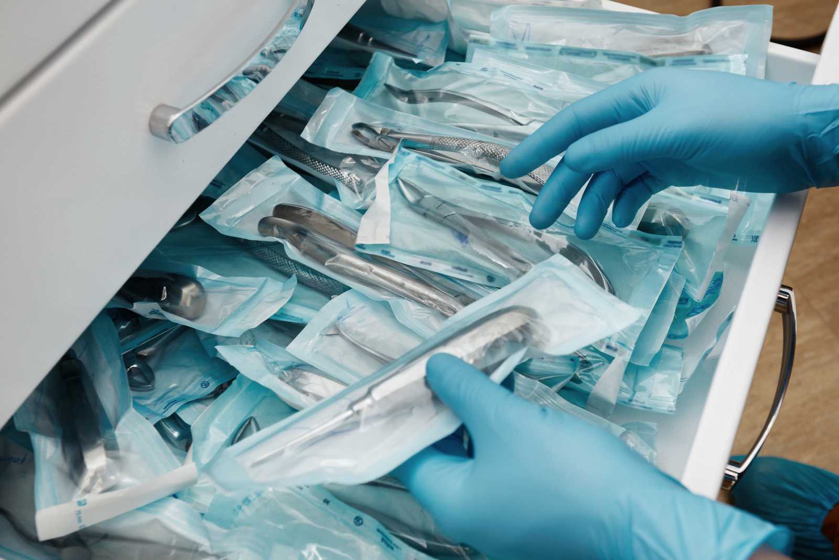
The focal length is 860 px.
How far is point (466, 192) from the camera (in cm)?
55.3
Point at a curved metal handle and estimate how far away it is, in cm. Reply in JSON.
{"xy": [780, 391], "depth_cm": 51.0}
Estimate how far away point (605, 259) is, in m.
0.527
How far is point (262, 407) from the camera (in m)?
0.519
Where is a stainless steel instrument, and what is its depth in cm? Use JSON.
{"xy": [397, 381], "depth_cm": 40.9}
